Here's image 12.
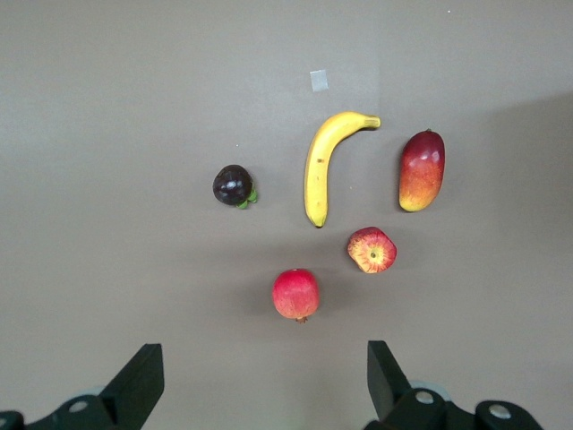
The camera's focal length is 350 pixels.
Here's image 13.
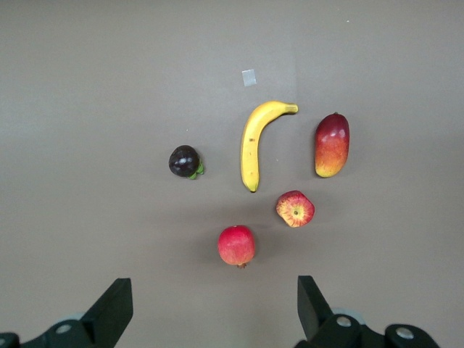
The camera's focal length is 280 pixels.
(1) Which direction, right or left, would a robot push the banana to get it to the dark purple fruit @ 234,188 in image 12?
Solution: left
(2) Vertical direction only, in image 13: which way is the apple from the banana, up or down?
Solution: down
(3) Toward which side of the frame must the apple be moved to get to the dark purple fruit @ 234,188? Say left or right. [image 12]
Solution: left
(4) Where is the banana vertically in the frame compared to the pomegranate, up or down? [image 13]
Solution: up
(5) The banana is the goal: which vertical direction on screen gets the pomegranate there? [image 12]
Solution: up
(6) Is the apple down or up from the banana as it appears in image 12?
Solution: down
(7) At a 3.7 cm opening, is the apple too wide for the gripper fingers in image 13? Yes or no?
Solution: yes
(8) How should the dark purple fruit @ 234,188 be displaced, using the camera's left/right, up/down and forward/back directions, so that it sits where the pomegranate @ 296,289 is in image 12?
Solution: right by 9.2 cm; down by 15.1 cm; forward by 1.2 cm
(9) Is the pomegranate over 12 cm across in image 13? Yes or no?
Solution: no
